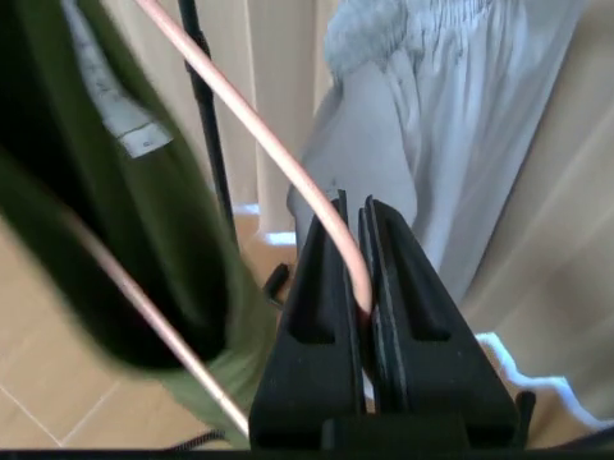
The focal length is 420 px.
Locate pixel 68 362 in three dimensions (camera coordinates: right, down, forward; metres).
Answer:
(-0.640, 0.356, 1.129)

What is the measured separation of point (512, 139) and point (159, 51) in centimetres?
78.6

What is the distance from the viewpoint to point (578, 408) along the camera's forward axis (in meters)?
1.00

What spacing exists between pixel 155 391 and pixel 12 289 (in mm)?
558

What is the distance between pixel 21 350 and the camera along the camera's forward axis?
114.5 cm

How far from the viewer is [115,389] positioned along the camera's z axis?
1.09 m

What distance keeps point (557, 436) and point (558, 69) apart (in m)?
0.93

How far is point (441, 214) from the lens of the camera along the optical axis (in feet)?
1.25

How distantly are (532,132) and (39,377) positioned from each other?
1.26 m

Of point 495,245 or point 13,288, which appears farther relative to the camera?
point 13,288

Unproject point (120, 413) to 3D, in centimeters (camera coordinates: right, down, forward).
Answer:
(-47.0, 46.4, 105.8)

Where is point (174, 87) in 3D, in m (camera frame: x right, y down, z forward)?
(-0.333, -0.360, 1.056)

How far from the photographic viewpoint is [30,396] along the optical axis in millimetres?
1078

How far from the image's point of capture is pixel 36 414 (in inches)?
41.51

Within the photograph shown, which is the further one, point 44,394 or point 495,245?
point 44,394

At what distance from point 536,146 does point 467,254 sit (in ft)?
0.88

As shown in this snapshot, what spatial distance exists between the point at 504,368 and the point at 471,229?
574 millimetres

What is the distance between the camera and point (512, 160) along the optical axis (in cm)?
58.1

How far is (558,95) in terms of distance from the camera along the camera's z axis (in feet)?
1.59

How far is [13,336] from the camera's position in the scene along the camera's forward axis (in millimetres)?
1168
